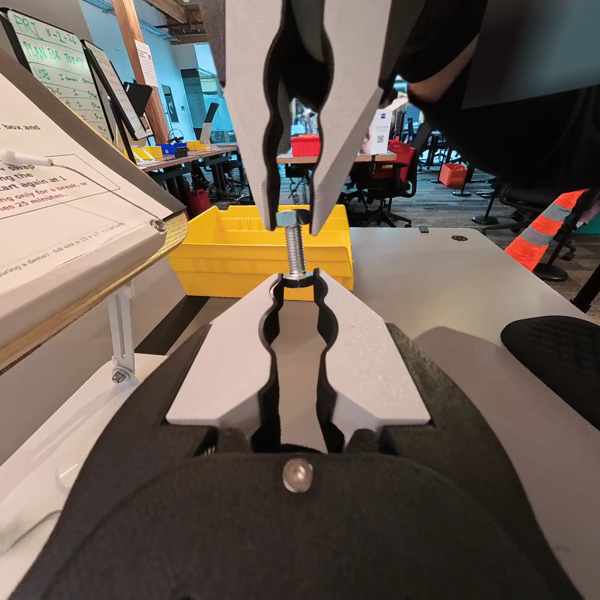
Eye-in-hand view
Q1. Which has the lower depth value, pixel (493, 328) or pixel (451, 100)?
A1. pixel (451, 100)

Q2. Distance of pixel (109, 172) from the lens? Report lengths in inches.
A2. 8.5 in

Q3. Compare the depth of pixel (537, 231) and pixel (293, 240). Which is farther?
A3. pixel (537, 231)

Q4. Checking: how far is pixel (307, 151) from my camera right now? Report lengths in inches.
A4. 63.0 in

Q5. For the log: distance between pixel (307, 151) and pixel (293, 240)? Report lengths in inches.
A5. 68.1 in

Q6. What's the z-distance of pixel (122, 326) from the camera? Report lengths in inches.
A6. 9.3 in

